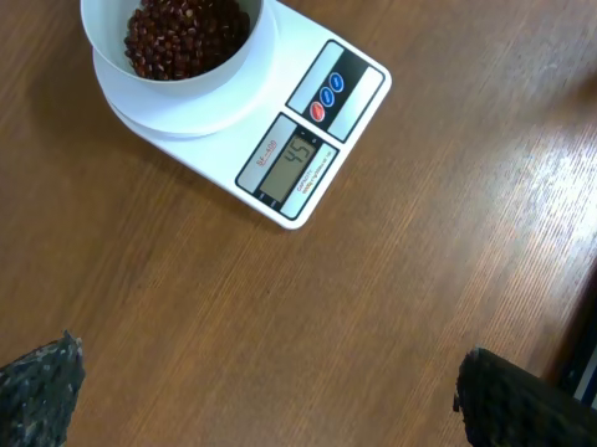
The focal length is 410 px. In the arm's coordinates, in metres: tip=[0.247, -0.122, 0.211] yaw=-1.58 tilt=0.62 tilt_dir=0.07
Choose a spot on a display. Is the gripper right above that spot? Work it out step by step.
Display: at (299, 150)
Going straight down, the gripper lands at: (290, 312)
Offset right in the image ~ 0.007 m
Offset up in the image ~ 0.124 m
Image right, in the arm's axes = (cos(yaw), sin(yaw)) = (cos(-1.58), sin(-1.58)) = (-0.009, -1.000)
Image up, in the arm's axes = (-sin(yaw), cos(yaw)) = (1.000, -0.009)
Move = offset right * image right + offset up * image up = 0.007 * (-0.009, -1.000) + 0.124 * (1.000, -0.009) = (0.124, -0.008) m
Goal = tip + move = (0.247, -0.122) + (0.124, -0.008) = (0.371, -0.130) m
Distance to move = sqrt(0.124**2 + (-0.008)**2) = 0.124 m
Lined up (within 0.02 m)? 0.124 >= 0.02, so no
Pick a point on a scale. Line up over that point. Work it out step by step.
Scale: at (264, 134)
Going straight down, the gripper lands at: (290, 312)
Offset right in the image ~ -0.020 m
Offset up in the image ~ 0.136 m
Image right, in the arm's axes = (cos(yaw), sin(yaw)) = (cos(-1.58), sin(-1.58)) = (-0.009, -1.000)
Image up, in the arm's axes = (-sin(yaw), cos(yaw)) = (1.000, -0.009)
Move = offset right * image right + offset up * image up = -0.020 * (-0.009, -1.000) + 0.136 * (1.000, -0.009) = (0.136, 0.019) m
Goal = tip + move = (0.247, -0.122) + (0.136, 0.019) = (0.383, -0.103) m
Distance to move = sqrt(0.136**2 + 0.019**2) = 0.137 m
Already lined up (within 0.02 m)? 0.137 >= 0.02, so no
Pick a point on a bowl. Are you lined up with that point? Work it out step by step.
Bowl: at (111, 32)
Going straight down, the gripper lands at: (290, 312)
Offset right in the image ~ -0.126 m
Offset up in the image ~ 0.195 m
Image right, in the arm's axes = (cos(yaw), sin(yaw)) = (cos(-1.58), sin(-1.58)) = (-0.009, -1.000)
Image up, in the arm's axes = (-sin(yaw), cos(yaw)) = (1.000, -0.009)
Move = offset right * image right + offset up * image up = -0.126 * (-0.009, -1.000) + 0.195 * (1.000, -0.009) = (0.196, 0.124) m
Goal = tip + move = (0.247, -0.122) + (0.196, 0.124) = (0.443, 0.002) m
Distance to move = sqrt(0.196**2 + 0.124**2) = 0.232 m
Lined up (within 0.02 m)? 0.232 >= 0.02, so no
